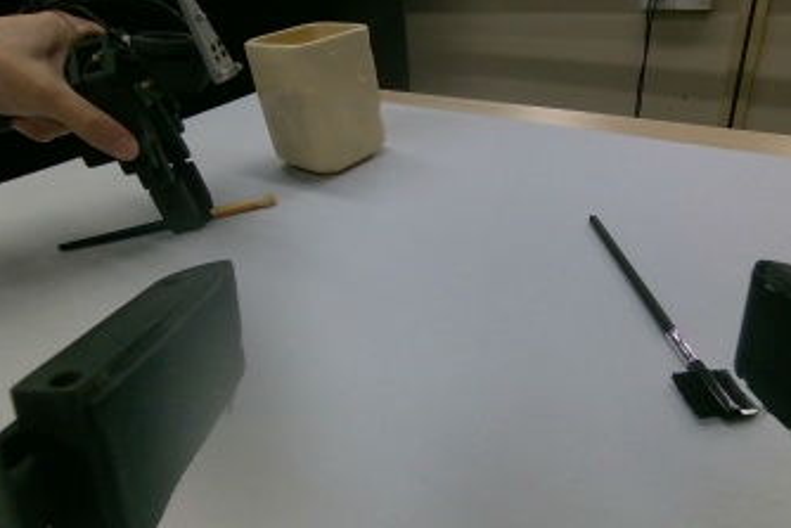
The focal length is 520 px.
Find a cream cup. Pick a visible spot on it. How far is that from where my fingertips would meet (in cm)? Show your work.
Where the fingertips would meet: at (482, 272), depth ≈ 11.2 cm
Cream cup: at (318, 95), depth ≈ 40.2 cm
Ahead = object depth − fingertip depth = 40.2 − 11.2 = 29.0 cm
Right of the fingertips ≈ -10.5 cm
Down from the fingertips ≈ -12.1 cm
Total distance = √(ahead² + right² + down²) = √(29.0² + (-10.5)² + (-12.1)²) = 33.1 cm
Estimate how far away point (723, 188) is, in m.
0.354
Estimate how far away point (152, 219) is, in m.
0.408
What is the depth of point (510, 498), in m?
0.183
